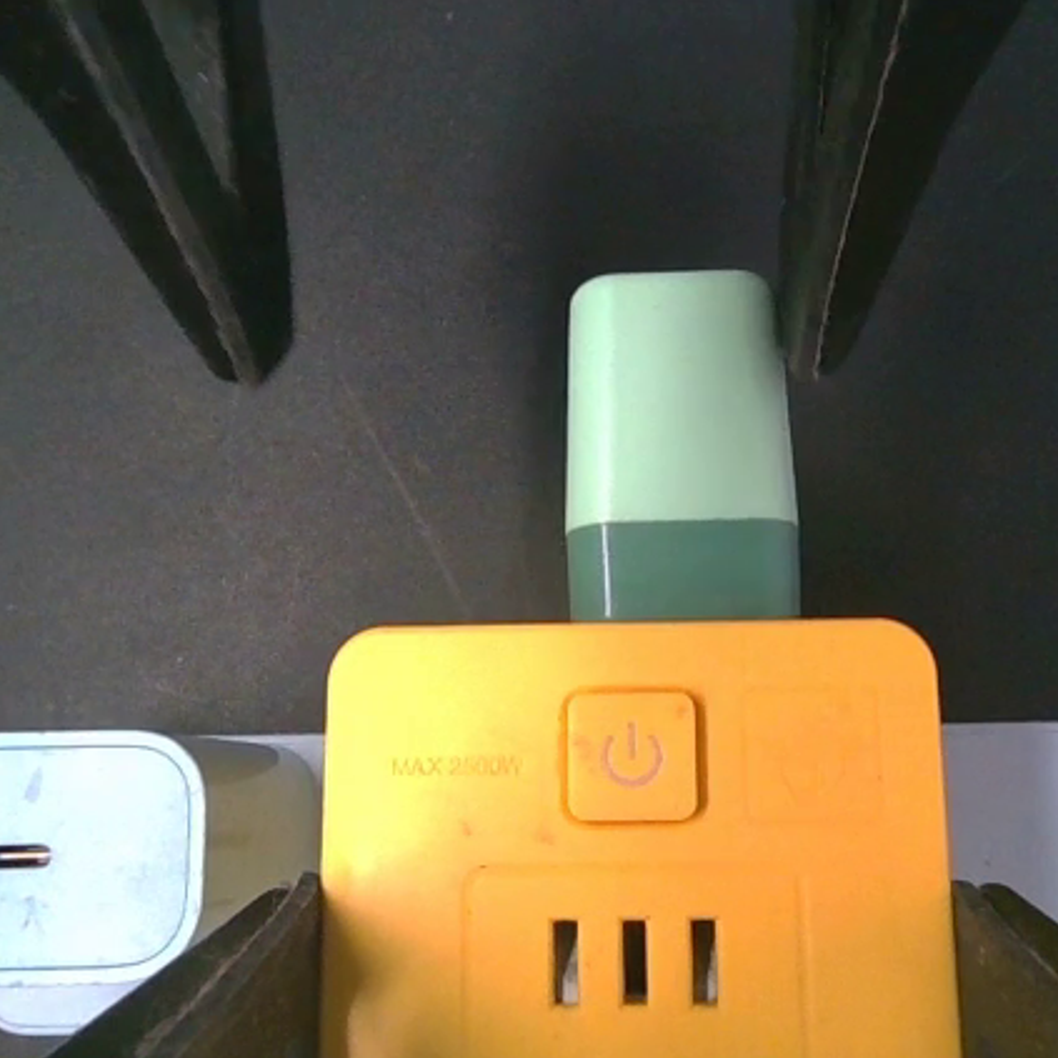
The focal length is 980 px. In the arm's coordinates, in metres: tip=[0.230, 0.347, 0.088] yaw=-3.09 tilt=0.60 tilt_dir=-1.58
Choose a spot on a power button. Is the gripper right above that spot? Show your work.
Power button: pixel (631, 739)
Going straight down, the gripper lands at: (636, 939)
Gap right in the image ≈ 0.000 m
Gap up in the image ≈ 0.019 m
Image right, in the arm's axes = (cos(yaw), sin(yaw)) = (cos(-3.09), sin(-3.09)) = (-0.999, -0.052)
Image up, in the arm's axes = (-sin(yaw), cos(yaw)) = (0.052, -0.999)
Move = gap right × image right + gap up × image up = 0.000 × (-0.999, -0.052) + 0.019 × (0.052, -0.999) = (0.001, -0.019) m
New position = tip + move = (0.230, 0.347) + (0.001, -0.019) = (0.231, 0.328) m
Length of the move = √(0.001² + (-0.019)²) = 0.019 m
Lined up (within 0.02 m)? 0.019 < 0.02, so yes
